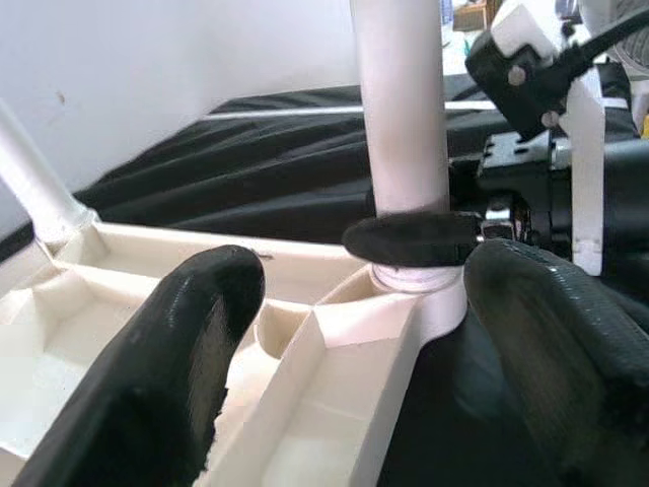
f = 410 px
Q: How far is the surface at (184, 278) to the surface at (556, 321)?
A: 0.06 m
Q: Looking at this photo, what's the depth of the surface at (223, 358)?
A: 0.08 m
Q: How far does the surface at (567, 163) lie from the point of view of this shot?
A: 0.16 m
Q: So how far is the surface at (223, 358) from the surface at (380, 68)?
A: 0.15 m
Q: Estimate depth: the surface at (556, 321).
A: 0.07 m
